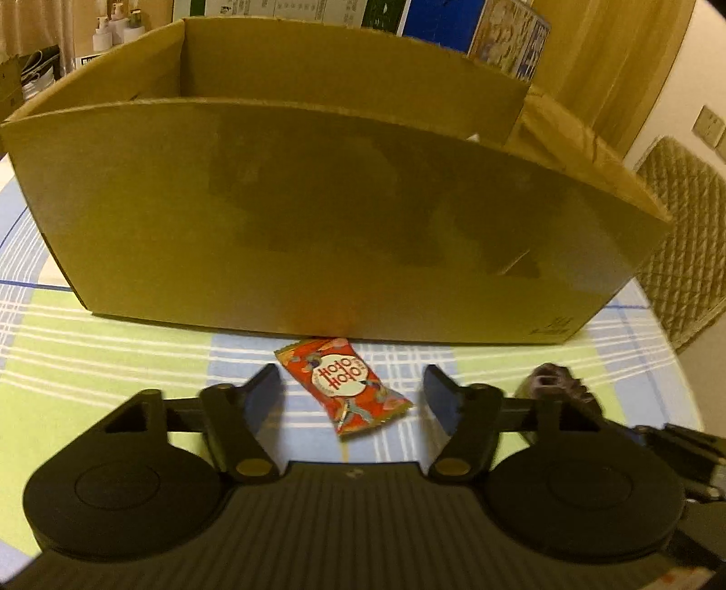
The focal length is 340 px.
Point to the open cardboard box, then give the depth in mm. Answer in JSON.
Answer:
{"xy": [317, 217], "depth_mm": 118}

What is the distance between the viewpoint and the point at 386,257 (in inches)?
5.40

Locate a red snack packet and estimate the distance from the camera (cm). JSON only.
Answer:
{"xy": [347, 385], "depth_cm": 15.9}

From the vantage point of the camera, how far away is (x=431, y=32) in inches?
11.87

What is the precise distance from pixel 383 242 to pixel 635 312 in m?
0.34

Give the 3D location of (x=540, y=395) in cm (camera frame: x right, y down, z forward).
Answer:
(10.4, 6.0, 16.2)

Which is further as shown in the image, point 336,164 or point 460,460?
point 336,164

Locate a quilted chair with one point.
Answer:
(680, 236)

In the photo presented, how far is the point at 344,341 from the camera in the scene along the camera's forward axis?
0.19 metres

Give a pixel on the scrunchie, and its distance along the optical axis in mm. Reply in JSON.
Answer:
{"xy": [555, 385], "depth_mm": 159}

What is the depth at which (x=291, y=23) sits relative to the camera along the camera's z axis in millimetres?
214

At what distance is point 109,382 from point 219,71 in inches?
10.32

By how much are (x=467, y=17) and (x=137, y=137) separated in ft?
1.18

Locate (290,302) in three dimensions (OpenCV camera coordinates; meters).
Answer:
(-0.030, 0.007, 0.160)

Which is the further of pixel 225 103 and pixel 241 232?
pixel 241 232

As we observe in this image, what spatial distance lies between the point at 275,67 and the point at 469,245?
0.24 meters

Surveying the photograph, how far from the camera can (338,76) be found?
25.7cm

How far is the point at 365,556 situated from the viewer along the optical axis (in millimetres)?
39

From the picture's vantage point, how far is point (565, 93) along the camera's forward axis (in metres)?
0.53

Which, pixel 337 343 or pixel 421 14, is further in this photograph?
pixel 421 14

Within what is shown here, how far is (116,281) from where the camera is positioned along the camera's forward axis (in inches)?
5.44
